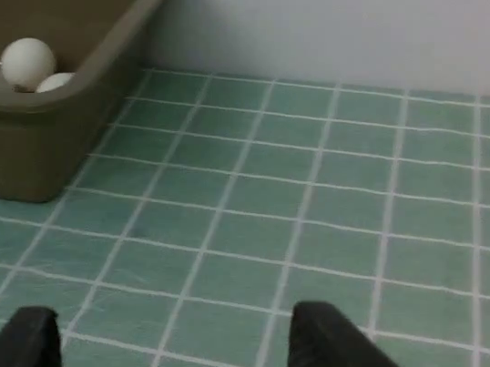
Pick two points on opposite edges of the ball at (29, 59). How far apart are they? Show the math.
Actual span ≈ 3.9 cm
Opposite edges: (6, 81), (46, 44)
Span in the image = √((46 - 6)² + (81 - 44)²) = 54 px
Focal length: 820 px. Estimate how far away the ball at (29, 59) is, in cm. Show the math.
Depth = focal length · actual span / span in the image = 820 · 3.9 / 54 = 59.2 cm
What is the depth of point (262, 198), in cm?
50.0
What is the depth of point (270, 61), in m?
0.626
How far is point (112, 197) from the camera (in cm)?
50.8
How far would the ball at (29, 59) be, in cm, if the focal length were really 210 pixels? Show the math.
Depth = focal length · actual span / span in the image = 210 · 3.9 / 54 = 15.2 cm
